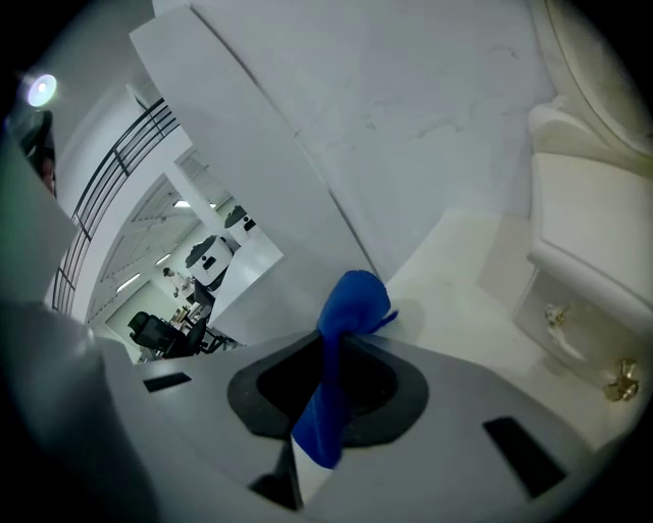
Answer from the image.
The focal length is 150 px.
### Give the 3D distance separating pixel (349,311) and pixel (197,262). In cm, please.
~200.1 centimeters

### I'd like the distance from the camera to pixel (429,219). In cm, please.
~26.1 centimeters

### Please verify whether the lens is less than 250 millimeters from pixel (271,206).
No

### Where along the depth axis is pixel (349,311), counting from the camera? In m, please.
~0.107 meters

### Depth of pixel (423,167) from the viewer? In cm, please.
~19.6 centimeters

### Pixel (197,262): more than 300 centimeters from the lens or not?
No

